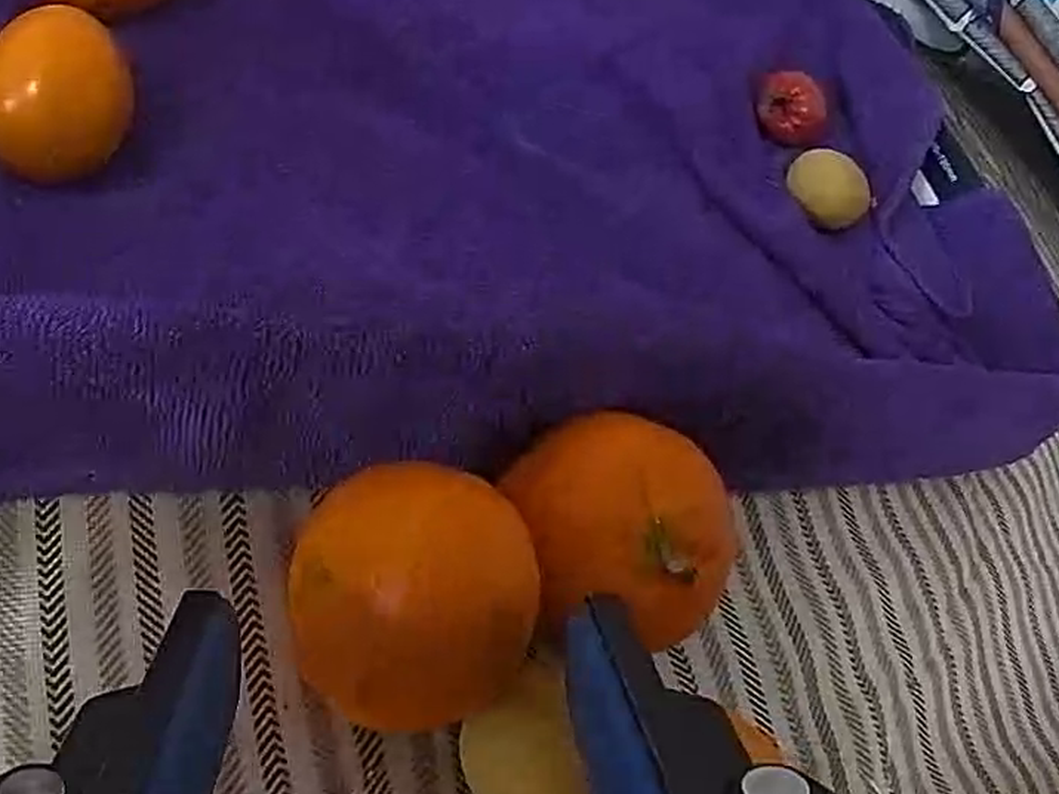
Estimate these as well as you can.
At a 5.4 cm opening, is the orange at (413, 582) too wide for the gripper fingers? Answer yes or no.
no
When the orange at (413, 582) is moved over to the purple towel at (446, 174), does it end up farther from the camera or closer to it?
farther
Compared to the orange at (413, 582), which way vertically is the smooth oval fruit at (51, 80) in the image, down or up?
up
